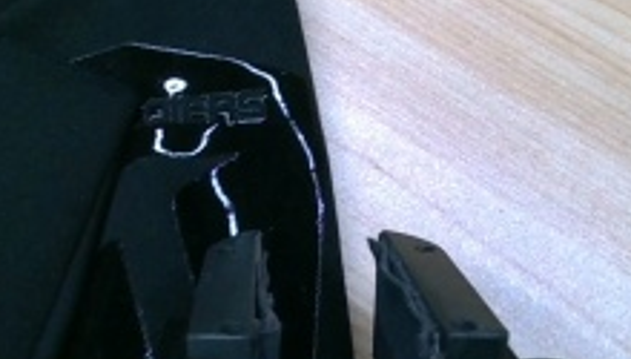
<question>What distance separates the point at 193,104 from the point at 471,136 (millimeters)? Just the number.</question>
<answer>60</answer>
<question>What distance separates the point at 397,64 from the point at 334,236 (millimeters)? Just the number.</question>
<answer>57</answer>
<question>What distance separates the point at 58,334 from the point at 53,239 (millimeters)? Just the number.</question>
<answer>15</answer>
<question>Tell me: the point at 397,64 or the point at 53,239, which is nearer the camera?</question>
<answer>point at 53,239</answer>
<question>What's the distance to the point at 334,236 from the camera position (millimeters)? Just the number.</question>
<answer>101</answer>
